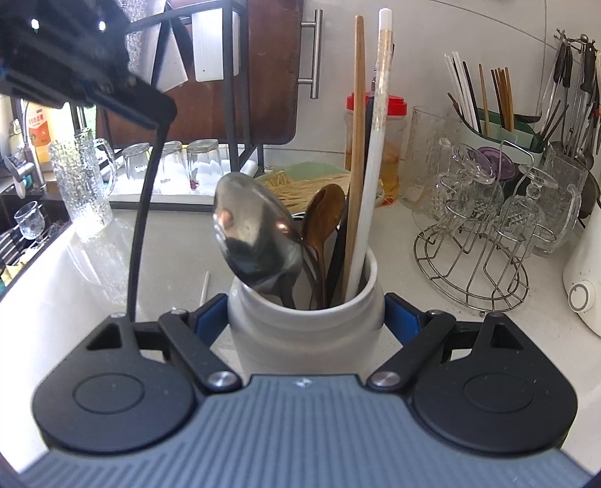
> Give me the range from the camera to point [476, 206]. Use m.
Approx. 0.277 metres.
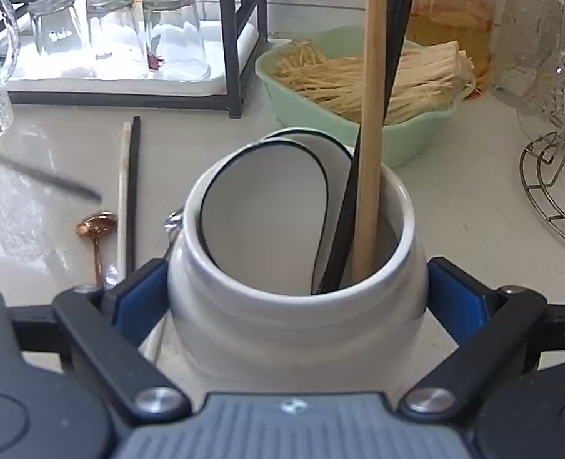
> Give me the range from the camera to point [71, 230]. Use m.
Approx. 0.292 metres.
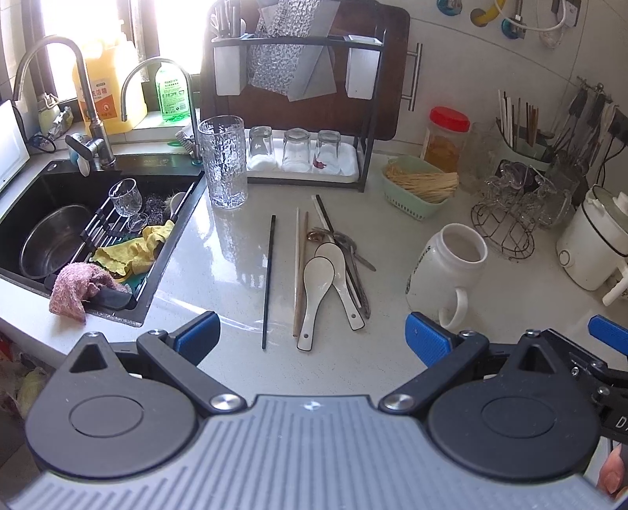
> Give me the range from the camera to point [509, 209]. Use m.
Approx. 0.517 metres.
